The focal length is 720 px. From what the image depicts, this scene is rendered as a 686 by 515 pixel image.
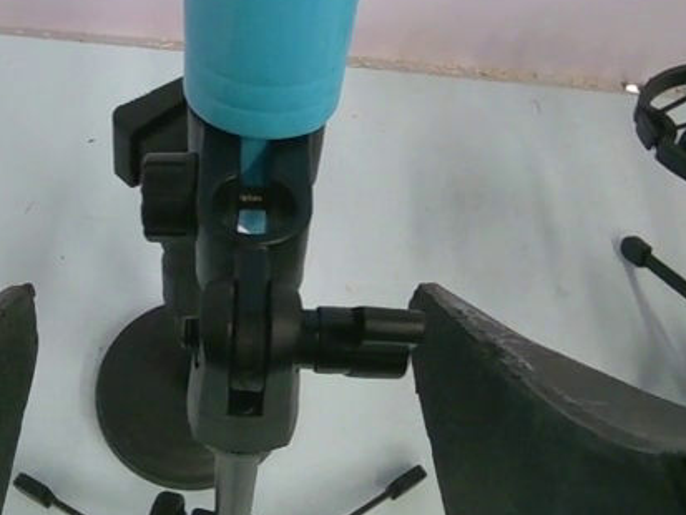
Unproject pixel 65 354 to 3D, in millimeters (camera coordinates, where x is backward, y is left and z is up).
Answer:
(-407, 164, -58)

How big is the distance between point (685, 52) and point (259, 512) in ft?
1.611

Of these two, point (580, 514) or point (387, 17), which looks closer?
point (580, 514)

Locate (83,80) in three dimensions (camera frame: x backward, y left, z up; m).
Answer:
(-0.531, 0.203, 0.139)

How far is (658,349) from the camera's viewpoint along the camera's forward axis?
18.71 inches

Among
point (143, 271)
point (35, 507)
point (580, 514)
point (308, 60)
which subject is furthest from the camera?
point (143, 271)

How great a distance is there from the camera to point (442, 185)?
52.4 centimetres

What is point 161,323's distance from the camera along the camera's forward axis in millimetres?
410

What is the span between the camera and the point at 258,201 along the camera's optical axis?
0.479 feet

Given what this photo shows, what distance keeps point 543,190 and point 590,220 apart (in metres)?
0.037

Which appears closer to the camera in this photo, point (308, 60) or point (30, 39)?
point (308, 60)

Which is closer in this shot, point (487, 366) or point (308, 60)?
point (487, 366)

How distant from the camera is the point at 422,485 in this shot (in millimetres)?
403

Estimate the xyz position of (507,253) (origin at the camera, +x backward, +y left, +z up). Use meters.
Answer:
(-0.499, -0.107, 0.003)

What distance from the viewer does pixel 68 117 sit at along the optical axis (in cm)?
50.9

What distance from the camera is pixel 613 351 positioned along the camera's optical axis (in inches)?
18.50

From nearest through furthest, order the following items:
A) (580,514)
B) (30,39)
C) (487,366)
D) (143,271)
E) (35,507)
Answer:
(580,514)
(487,366)
(35,507)
(143,271)
(30,39)

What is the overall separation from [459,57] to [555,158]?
0.407 ft

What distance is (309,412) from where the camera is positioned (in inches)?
16.28

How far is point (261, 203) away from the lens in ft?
0.480

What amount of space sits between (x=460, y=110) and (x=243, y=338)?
464 mm

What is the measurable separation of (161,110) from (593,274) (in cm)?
36.0

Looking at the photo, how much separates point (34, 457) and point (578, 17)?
1.648ft
